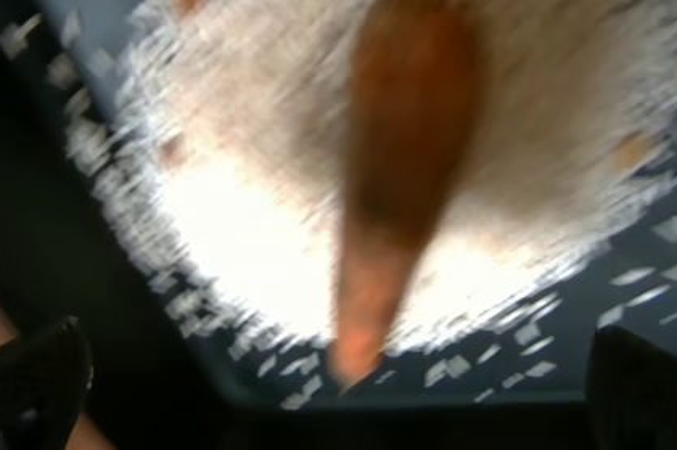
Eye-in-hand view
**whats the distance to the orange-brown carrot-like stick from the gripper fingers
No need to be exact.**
6 cm

